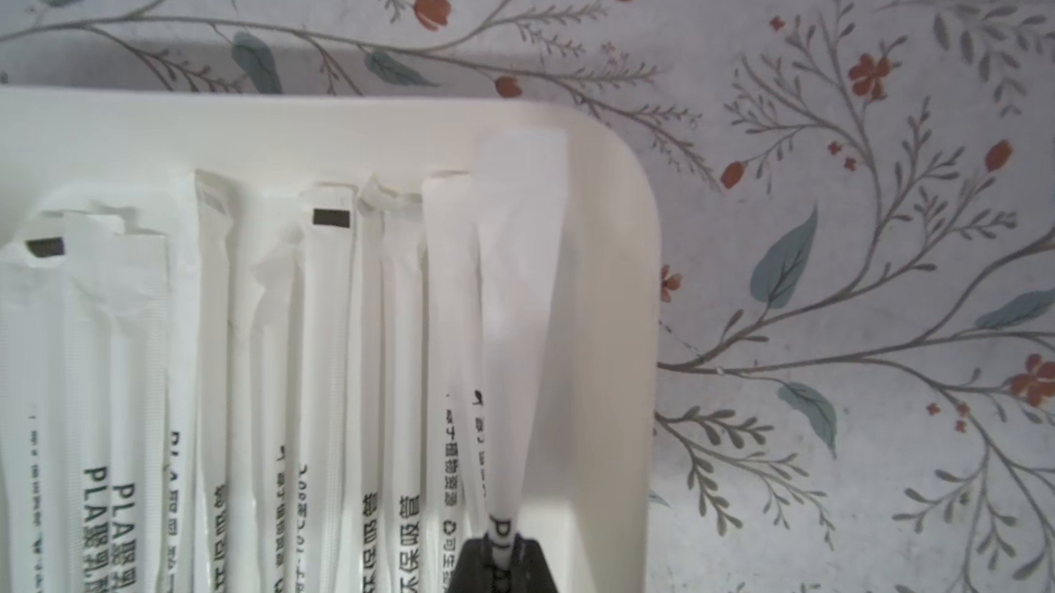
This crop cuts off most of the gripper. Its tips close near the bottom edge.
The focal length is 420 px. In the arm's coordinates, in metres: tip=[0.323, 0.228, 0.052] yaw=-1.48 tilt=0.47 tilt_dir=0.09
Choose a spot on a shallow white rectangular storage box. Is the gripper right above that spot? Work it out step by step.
Shallow white rectangular storage box: at (64, 140)
Going straight down, the gripper lands at: (502, 566)
Offset right in the image ≈ -0.120 m
Offset up in the image ≈ 0.097 m
Image right, in the arm's axes = (cos(yaw), sin(yaw)) = (cos(-1.48), sin(-1.48)) = (0.091, -0.996)
Image up, in the arm's axes = (-sin(yaw), cos(yaw)) = (0.996, 0.091)
Move = offset right · image right + offset up · image up = -0.120 · (0.091, -0.996) + 0.097 · (0.996, 0.091) = (0.086, 0.128) m
New position = tip + move = (0.323, 0.228) + (0.086, 0.128) = (0.409, 0.356) m
Length of the move = √(0.086² + 0.128²) = 0.154 m
Lined up (within 0.02 m)? 0.154 ≥ 0.02, so no
